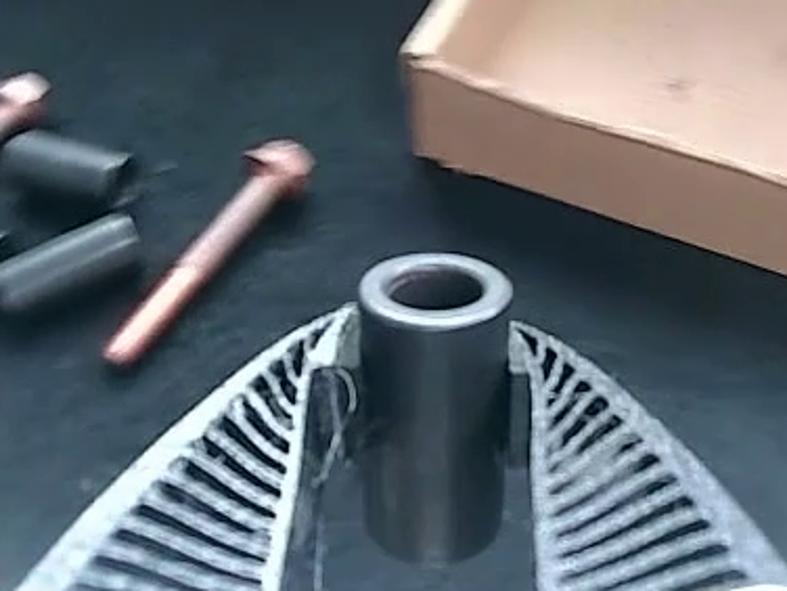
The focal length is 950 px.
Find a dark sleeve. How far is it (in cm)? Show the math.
Pixel: (436, 432)
Edges: (428, 564), (436, 254)
Size in pixels = sqrt((436 - 428)^2 + (564 - 254)^2) = 310 px
Real size ≈ 4.2 cm
Depth = focal length * real size / size in pixels = 950 * 4.2 / 310 = 12.9 cm
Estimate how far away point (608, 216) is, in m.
0.291
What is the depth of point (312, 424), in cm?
11.1
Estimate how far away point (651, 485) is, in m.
0.100
